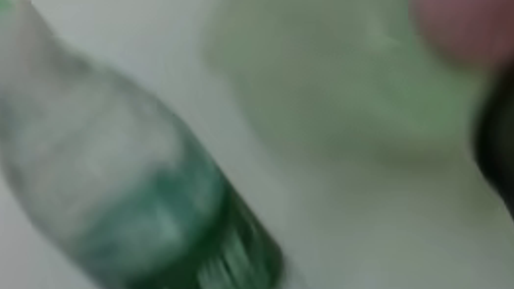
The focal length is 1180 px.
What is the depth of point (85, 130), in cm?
37.4
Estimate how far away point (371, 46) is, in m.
0.535
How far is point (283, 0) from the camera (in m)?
0.545
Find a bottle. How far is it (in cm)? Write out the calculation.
Location: (104, 168)
Edge pixels: (37, 228), (162, 102)
Apparent size = sqrt((162 - 37)**2 + (228 - 102)**2) = 177 px
Real size ~ 5.7 cm
Distance = focal length * real size / apparent size = 1180 * 5.7 / 177 = 38.0 cm
